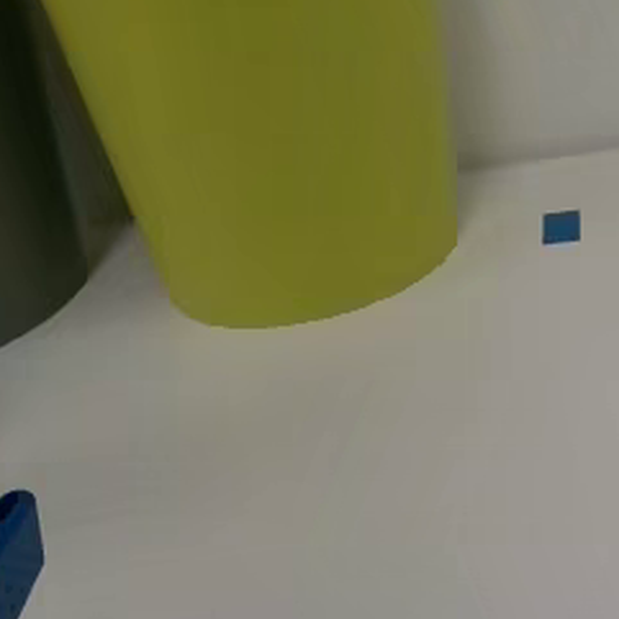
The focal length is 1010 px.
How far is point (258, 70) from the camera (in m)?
0.417
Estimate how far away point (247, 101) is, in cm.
42.2
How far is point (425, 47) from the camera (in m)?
0.465
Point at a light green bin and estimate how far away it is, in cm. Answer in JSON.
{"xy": [252, 47], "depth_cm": 41.2}
